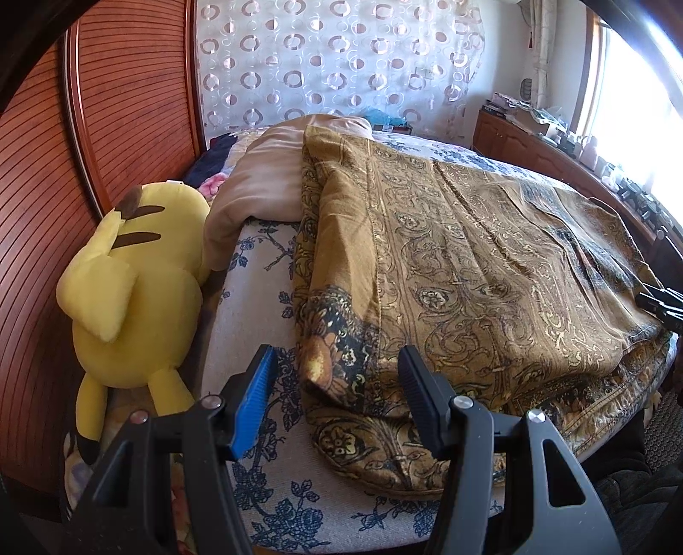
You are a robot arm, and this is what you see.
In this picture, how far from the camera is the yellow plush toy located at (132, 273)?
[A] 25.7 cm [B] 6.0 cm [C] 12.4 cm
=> A
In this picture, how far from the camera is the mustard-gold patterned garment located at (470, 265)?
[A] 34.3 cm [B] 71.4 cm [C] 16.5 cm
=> C
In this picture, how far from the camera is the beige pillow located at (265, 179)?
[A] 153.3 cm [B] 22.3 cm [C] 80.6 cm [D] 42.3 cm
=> B
